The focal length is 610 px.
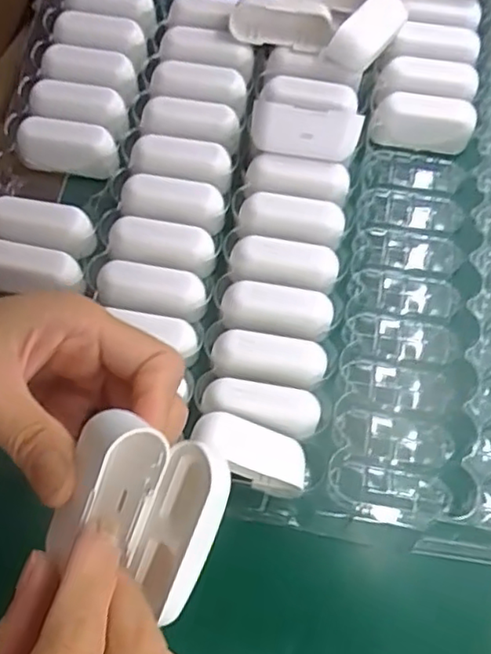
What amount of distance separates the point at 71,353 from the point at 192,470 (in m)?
0.070

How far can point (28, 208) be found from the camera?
369 mm

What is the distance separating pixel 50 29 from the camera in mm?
436

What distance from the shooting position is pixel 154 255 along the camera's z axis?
363mm

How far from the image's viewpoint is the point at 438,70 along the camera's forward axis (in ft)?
1.455

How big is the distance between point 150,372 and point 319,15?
0.309 m

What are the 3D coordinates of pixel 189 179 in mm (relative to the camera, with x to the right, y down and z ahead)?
(-36, -88, 389)

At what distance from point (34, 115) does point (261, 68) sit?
0.501 feet

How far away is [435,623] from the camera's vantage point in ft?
1.023

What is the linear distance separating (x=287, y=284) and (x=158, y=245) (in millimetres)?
79

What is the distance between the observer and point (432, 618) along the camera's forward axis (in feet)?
1.027

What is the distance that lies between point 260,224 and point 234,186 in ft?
0.104

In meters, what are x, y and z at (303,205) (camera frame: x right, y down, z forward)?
(0.034, -0.071, 0.387)

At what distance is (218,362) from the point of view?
0.339 metres

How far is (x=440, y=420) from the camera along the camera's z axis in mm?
358

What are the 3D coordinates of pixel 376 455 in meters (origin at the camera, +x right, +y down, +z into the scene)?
(0.072, 0.073, 0.342)

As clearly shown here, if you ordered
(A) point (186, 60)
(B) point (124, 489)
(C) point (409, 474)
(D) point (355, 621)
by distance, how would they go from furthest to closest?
1. (A) point (186, 60)
2. (C) point (409, 474)
3. (D) point (355, 621)
4. (B) point (124, 489)

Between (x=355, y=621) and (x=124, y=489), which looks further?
(x=355, y=621)

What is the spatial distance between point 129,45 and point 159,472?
1.133 ft

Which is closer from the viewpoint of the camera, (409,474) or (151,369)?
(151,369)

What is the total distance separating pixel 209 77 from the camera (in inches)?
16.83

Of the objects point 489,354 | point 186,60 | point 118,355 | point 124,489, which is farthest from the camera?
point 186,60

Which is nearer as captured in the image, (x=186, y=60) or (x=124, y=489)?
(x=124, y=489)
